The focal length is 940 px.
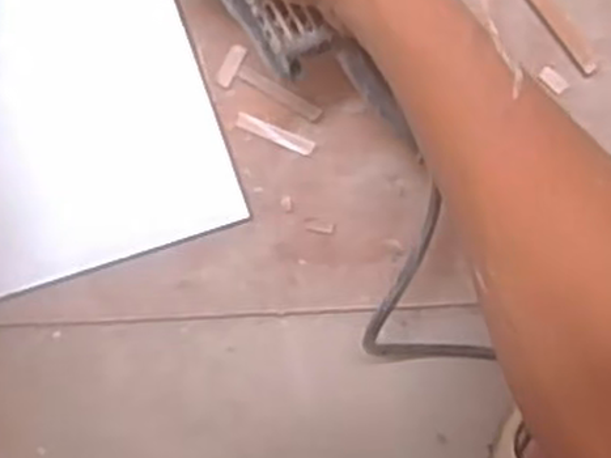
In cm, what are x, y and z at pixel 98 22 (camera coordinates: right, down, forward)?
(-10.3, -10.6, 49.0)

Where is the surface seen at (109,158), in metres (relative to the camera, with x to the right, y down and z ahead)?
(-0.099, -0.038, 0.510)

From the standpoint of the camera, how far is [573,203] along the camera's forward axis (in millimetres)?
315

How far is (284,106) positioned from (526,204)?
215 mm

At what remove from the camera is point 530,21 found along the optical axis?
0.483 metres

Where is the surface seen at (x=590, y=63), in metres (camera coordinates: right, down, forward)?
(0.153, -0.088, 0.484)

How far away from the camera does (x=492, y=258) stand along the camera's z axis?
331 mm

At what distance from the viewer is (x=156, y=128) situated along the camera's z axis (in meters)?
0.507

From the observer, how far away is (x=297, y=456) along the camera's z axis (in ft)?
1.863

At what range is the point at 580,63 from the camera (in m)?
0.485

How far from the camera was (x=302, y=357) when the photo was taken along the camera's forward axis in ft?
1.809

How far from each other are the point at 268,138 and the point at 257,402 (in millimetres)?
152

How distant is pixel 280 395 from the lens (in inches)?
21.91

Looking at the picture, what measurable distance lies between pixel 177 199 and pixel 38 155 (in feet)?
0.239

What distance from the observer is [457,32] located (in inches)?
13.37
